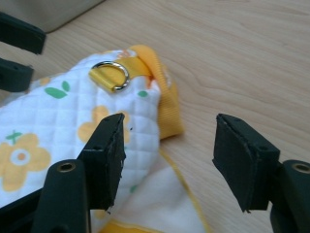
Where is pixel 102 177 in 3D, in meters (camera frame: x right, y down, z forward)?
(-0.018, 0.020, 0.071)

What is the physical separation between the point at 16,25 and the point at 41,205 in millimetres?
189

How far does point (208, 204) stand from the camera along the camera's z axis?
0.463 feet

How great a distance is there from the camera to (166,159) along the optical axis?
16.0 centimetres

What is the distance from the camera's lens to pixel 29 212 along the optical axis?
0.061m

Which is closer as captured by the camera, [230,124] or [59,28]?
[230,124]

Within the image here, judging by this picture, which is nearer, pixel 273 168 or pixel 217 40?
pixel 273 168

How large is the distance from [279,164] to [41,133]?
113 mm

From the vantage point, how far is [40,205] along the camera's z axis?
52 millimetres

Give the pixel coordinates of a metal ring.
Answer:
(111, 75)

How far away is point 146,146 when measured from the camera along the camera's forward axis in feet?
0.425

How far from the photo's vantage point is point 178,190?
143mm

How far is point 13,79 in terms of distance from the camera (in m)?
0.153

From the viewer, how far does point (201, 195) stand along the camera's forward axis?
14.5cm

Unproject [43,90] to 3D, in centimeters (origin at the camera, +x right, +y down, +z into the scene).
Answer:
(-6.8, -1.6, 12.7)

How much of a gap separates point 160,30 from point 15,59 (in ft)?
0.642

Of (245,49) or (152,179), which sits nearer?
(152,179)

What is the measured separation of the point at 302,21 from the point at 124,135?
0.247 metres
